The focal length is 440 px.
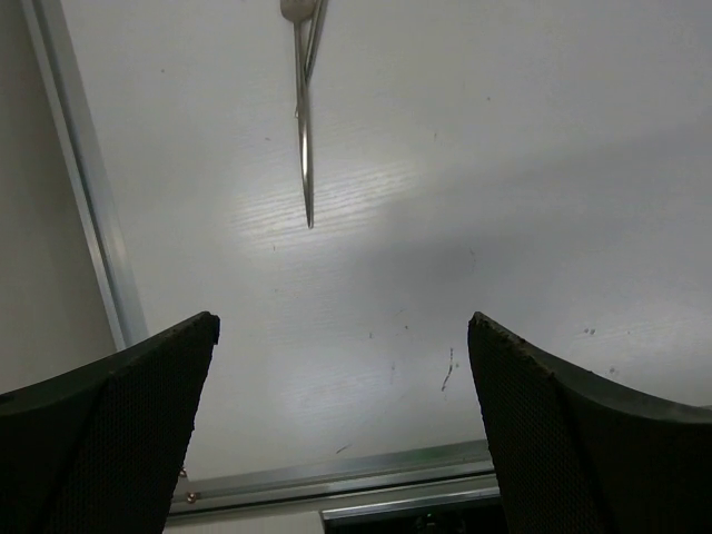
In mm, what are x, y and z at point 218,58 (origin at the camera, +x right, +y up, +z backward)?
(-115, 178, -363)

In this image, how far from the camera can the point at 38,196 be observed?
380 millimetres

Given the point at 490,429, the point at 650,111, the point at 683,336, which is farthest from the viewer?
the point at 683,336

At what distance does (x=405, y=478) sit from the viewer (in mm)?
405

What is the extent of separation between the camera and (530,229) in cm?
36.3

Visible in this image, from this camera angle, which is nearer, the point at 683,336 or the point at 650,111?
the point at 650,111

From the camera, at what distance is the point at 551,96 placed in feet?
1.136

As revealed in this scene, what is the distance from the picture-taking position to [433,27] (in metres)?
0.347

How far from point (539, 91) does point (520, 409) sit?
0.319 meters

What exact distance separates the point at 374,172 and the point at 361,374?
17.7 centimetres

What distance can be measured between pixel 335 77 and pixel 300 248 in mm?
145

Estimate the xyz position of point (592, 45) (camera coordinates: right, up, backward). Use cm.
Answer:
(18.4, 17.6, -33.7)

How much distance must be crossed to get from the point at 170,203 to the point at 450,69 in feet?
0.858

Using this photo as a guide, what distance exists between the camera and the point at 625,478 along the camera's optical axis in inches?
2.48

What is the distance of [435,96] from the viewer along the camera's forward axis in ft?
1.161

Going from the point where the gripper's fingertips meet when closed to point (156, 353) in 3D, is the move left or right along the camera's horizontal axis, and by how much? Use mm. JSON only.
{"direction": "left", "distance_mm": 44}

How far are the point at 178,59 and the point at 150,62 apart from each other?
0.025 m

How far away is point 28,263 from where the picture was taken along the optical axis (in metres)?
0.361

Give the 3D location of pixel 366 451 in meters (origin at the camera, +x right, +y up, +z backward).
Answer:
(0.010, -0.166, -0.402)

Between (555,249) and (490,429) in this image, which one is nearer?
(490,429)

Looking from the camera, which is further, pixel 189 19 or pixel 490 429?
pixel 189 19

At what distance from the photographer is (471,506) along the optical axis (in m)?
0.398

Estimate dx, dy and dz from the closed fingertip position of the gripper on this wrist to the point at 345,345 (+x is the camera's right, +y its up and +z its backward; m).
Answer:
(-0.003, -0.049, -0.240)

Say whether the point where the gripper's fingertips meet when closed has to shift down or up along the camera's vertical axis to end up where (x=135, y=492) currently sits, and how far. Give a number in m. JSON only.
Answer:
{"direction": "down", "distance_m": 0.034}

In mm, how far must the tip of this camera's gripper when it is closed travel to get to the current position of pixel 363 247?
230

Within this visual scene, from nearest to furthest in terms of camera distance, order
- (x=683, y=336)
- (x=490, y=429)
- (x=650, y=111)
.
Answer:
(x=490, y=429) → (x=650, y=111) → (x=683, y=336)

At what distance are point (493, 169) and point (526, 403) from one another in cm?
29.2
